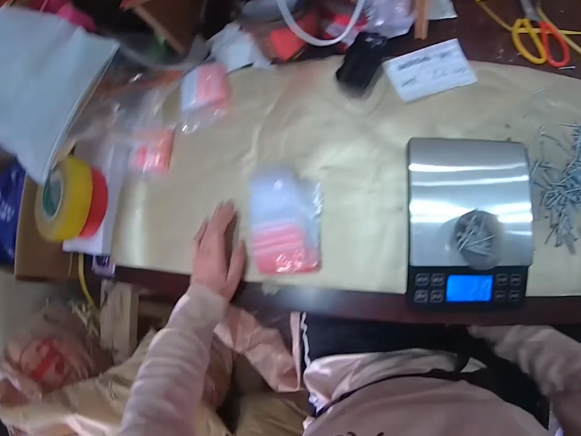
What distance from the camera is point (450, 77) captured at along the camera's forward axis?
40.5cm

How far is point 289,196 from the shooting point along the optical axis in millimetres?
433

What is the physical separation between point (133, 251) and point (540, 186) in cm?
66.5

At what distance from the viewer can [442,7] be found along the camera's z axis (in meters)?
0.42

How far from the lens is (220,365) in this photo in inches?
33.24

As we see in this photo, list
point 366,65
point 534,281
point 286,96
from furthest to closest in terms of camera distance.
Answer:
point 286,96 > point 366,65 > point 534,281

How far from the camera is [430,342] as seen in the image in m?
0.42

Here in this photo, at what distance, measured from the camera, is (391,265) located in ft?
1.32

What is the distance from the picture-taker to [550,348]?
0.27 meters

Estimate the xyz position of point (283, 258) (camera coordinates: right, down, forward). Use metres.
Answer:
(-0.010, 0.052, 0.419)

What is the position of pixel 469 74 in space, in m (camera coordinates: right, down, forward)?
(0.265, -0.225, 0.398)

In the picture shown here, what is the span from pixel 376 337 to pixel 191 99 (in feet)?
1.64

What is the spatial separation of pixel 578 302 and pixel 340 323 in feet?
1.26

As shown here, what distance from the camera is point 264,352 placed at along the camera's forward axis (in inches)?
23.43

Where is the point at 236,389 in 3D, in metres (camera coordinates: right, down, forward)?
(-0.184, 0.530, 0.889)

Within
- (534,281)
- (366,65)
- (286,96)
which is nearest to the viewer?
(534,281)

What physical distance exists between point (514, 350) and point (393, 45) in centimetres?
50.3

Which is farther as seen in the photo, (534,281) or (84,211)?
(84,211)

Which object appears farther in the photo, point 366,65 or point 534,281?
point 366,65

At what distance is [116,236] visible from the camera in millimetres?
526

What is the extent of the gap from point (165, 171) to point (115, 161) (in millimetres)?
100

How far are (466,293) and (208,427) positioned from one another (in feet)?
2.06

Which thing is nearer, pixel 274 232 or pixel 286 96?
pixel 274 232
